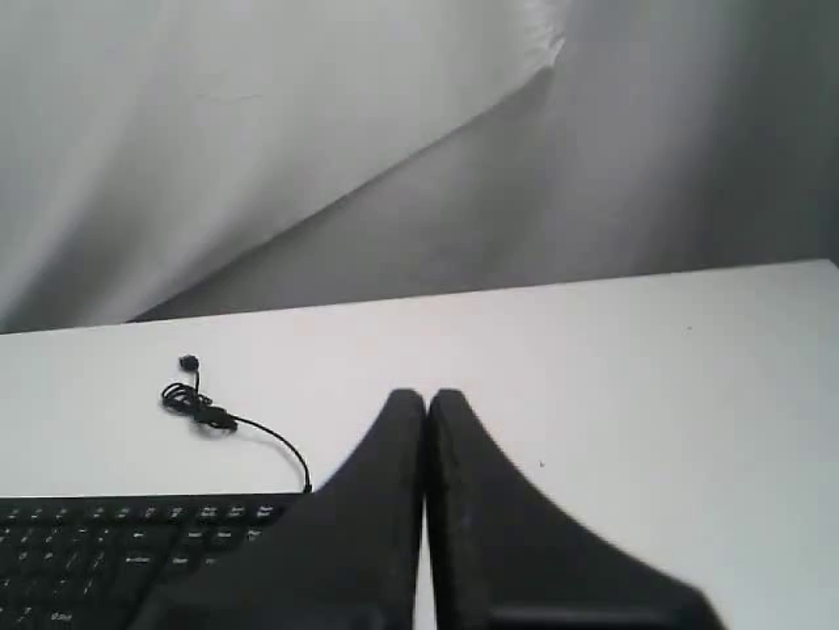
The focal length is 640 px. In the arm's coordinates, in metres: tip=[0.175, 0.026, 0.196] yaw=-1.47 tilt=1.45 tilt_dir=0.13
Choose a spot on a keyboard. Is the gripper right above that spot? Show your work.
Keyboard: pixel (83, 561)
Going straight down, the gripper lands: below the picture
Error right in the picture: about -0.239 m
Error up in the picture: about 0.184 m
Picture right, in the arm's axes = (cos(yaw), sin(yaw)) = (cos(-1.47), sin(-1.47)) = (0.101, -0.995)
Picture up, in the arm's axes = (-sin(yaw), cos(yaw)) = (0.995, 0.101)
Move = error right * picture right + error up * picture up = -0.239 * (0.101, -0.995) + 0.184 * (0.995, 0.101) = (0.159, 0.256) m
New position = tip + move = (0.175, 0.026) + (0.159, 0.256) = (0.334, 0.282) m
Length of the move = sqrt(0.159^2 + 0.256^2) = 0.301 m
Lined up (within 0.02 m)? 0.301 >= 0.02, so no
